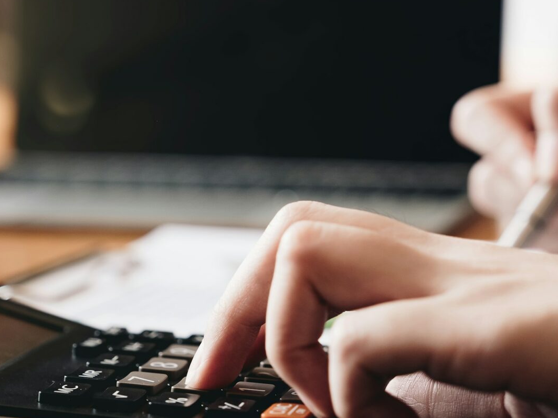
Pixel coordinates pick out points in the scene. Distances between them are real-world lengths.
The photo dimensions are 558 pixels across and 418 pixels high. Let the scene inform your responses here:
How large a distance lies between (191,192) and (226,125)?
3.5 inches

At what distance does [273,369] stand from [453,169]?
56 cm

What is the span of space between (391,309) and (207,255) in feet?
1.22

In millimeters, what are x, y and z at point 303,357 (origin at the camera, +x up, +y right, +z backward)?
(-57, 9, -316)

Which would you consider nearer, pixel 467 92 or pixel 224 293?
pixel 224 293

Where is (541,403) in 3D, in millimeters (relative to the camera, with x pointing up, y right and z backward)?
(-67, 90, -286)

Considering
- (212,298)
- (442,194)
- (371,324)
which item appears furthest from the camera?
(442,194)

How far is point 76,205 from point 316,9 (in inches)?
12.8

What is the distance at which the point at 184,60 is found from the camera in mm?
931

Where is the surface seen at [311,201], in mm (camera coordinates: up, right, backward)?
(3, 14, -361)

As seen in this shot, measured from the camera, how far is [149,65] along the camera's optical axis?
3.08 ft

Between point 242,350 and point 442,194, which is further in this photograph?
point 442,194

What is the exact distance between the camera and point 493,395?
1.13 ft

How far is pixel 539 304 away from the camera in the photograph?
277 mm

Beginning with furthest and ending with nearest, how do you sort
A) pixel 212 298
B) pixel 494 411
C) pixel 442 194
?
pixel 442 194, pixel 212 298, pixel 494 411

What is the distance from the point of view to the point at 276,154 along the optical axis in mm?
911

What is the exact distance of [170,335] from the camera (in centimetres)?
40

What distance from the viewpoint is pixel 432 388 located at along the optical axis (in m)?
0.35

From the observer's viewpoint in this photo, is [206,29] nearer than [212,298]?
No

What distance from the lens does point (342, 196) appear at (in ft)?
2.81

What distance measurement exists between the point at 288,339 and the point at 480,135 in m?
0.44

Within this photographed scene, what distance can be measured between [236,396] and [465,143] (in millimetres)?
512

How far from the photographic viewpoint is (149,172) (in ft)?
3.07
